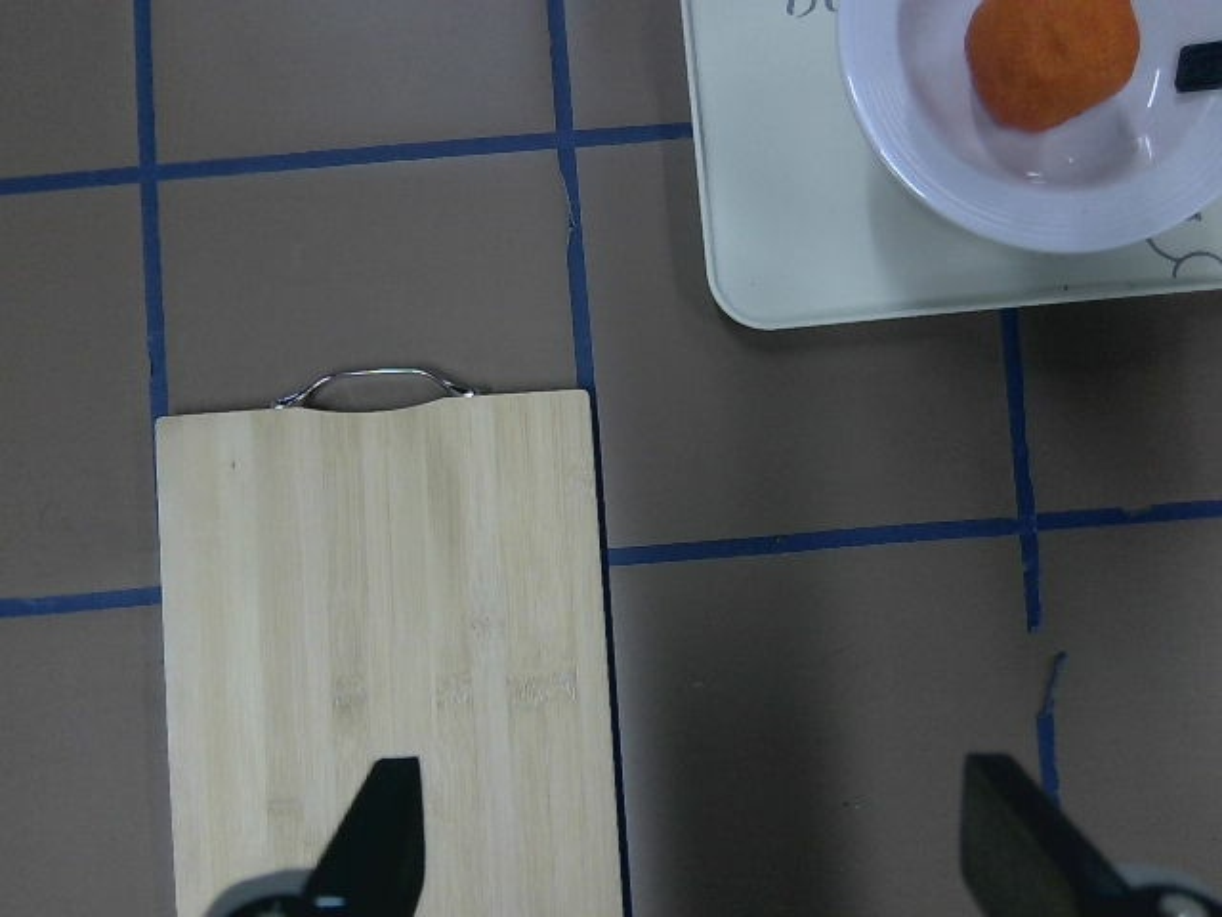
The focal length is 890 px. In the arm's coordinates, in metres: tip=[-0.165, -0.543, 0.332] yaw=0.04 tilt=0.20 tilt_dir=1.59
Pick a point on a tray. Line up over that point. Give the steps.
Tray: pixel (816, 239)
Going straight down, the gripper lands at: (642, 614)
Offset right in the image ≈ 0.102 m
Offset up in the image ≈ 0.209 m
Image right, in the arm's axes = (cos(yaw), sin(yaw)) = (cos(0.04), sin(0.04)) = (0.999, 0.040)
Image up, in the arm's axes = (-sin(yaw), cos(yaw)) = (-0.040, 0.999)
Move = offset right · image right + offset up · image up = 0.102 · (0.999, 0.040) + 0.209 · (-0.040, 0.999) = (0.094, 0.213) m
New position = tip + move = (-0.165, -0.543) + (0.094, 0.213) = (-0.071, -0.330) m
Length of the move = √(0.094² + 0.213²) = 0.233 m
Lined up to begin with (within 0.02 m)? 0.233 ≥ 0.02, so no
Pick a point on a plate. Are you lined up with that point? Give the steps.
Plate: pixel (1096, 182)
Going straight down, the gripper lands at: (642, 614)
Offset right in the image ≈ 0.227 m
Offset up in the image ≈ 0.214 m
Image right, in the arm's axes = (cos(yaw), sin(yaw)) = (cos(0.04), sin(0.04)) = (0.999, 0.040)
Image up, in the arm's axes = (-sin(yaw), cos(yaw)) = (-0.040, 0.999)
Move = offset right · image right + offset up · image up = 0.227 · (0.999, 0.040) + 0.214 · (-0.040, 0.999) = (0.218, 0.223) m
New position = tip + move = (-0.165, -0.543) + (0.218, 0.223) = (0.053, -0.320) m
Length of the move = √(0.218² + 0.223²) = 0.312 m
Lined up (within 0.02 m)? 0.312 ≥ 0.02, so no
